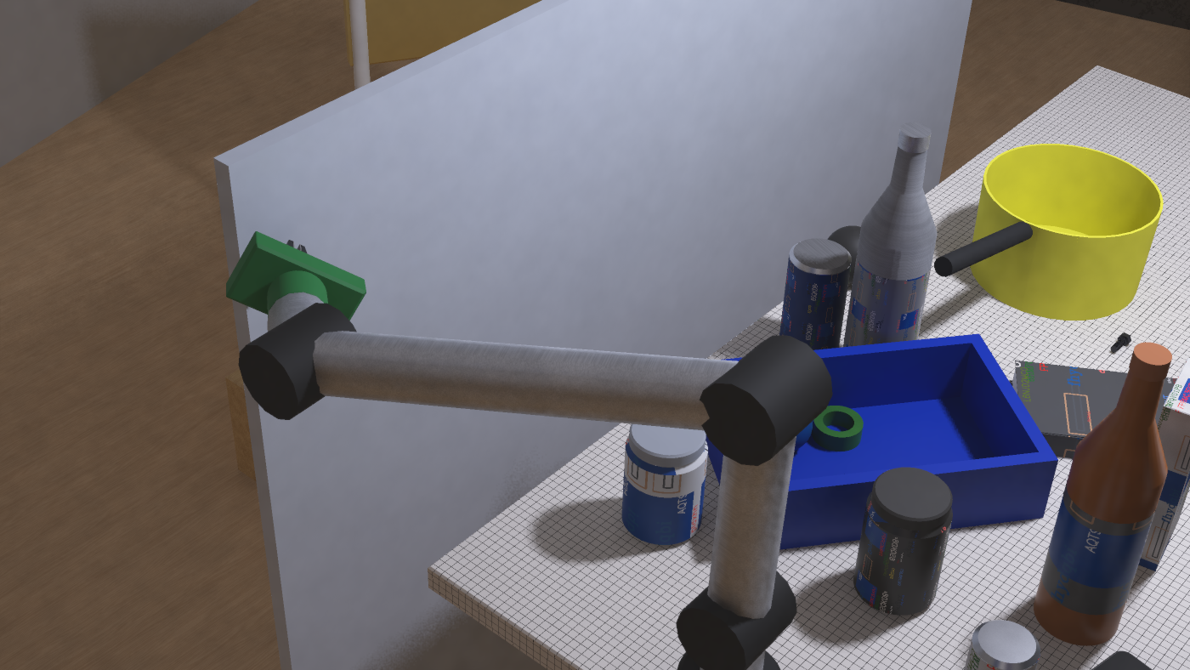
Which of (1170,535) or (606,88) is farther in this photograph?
(606,88)

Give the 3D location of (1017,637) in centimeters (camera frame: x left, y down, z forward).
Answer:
(-33.2, 23.8, 128.6)

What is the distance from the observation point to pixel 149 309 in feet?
10.656

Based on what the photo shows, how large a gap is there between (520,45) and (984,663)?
76.6 cm

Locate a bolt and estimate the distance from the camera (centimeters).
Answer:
[1121,342], 180.6 centimeters

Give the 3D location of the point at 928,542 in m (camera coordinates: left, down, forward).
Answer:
(-0.290, 0.181, 1.423)

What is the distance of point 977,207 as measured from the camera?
2035mm

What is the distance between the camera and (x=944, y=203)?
2040 millimetres

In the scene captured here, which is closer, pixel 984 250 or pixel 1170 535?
pixel 1170 535

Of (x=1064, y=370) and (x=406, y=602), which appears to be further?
(x=406, y=602)

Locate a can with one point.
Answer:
(816, 292)

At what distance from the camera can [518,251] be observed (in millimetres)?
1799

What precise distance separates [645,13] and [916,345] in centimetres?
47.2

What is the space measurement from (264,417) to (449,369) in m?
0.400

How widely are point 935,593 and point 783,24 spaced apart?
83.8 centimetres

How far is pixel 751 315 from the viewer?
231.5cm

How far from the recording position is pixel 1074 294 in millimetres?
1828

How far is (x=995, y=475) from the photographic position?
1.542 m

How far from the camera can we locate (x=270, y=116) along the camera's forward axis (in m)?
3.869
